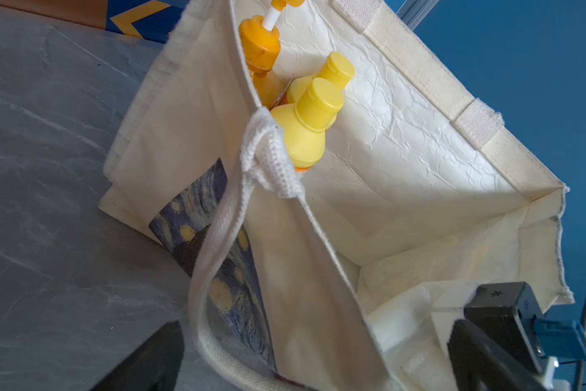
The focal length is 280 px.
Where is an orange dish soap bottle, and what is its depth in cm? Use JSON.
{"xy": [260, 35], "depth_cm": 21.5}
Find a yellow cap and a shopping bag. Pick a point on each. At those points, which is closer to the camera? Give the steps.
Yellow cap: pixel (320, 103), depth ≈ 20.1 cm
Shopping bag: pixel (420, 165), depth ≈ 30.6 cm
Comparison: 20.1 < 30.6
Answer: yellow cap
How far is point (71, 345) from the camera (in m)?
0.230
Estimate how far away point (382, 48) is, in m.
0.269
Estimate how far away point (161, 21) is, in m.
0.462
